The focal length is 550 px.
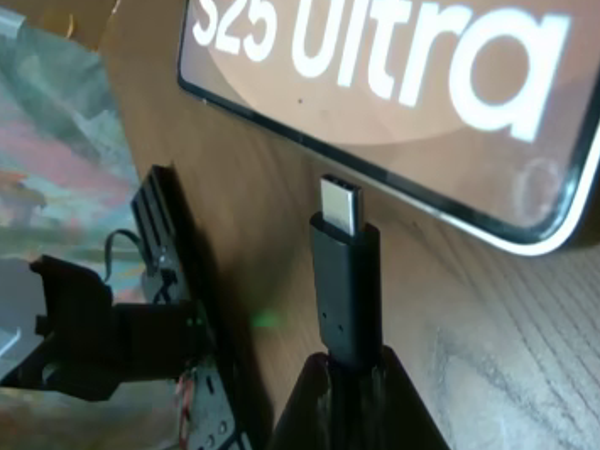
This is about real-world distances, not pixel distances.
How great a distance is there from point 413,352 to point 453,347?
0.029 meters

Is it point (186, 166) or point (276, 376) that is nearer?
point (276, 376)

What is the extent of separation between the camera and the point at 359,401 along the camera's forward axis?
0.078m

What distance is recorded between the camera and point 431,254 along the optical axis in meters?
0.331

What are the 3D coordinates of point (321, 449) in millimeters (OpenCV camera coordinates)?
(3, 27, 68)

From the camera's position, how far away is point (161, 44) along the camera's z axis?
26.05 inches

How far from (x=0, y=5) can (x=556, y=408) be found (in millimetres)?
821

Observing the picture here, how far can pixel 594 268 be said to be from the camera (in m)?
0.258

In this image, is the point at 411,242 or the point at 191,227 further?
the point at 191,227

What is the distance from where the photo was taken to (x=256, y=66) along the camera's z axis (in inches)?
2.93

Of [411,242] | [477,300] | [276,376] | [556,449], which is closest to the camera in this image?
[556,449]

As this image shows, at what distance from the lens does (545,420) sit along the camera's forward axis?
0.269 meters

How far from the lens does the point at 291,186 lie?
44.2 centimetres

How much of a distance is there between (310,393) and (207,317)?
15.83 inches

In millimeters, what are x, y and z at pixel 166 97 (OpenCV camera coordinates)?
(-151, -146, 631)

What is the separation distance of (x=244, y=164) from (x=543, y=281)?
29.2cm

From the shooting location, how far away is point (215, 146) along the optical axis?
53.7 cm
